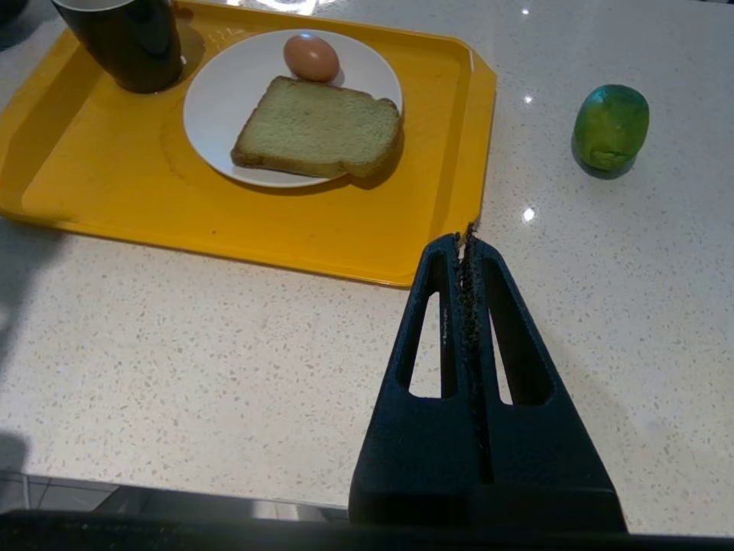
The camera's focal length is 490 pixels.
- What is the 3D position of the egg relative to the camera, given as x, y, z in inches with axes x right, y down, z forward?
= (-3.8, -8.4, 18.1)
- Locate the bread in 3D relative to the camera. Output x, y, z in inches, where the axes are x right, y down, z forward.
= (-3.1, -5.1, 16.9)
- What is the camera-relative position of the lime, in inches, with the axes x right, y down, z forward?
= (6.8, -5.3, 16.3)
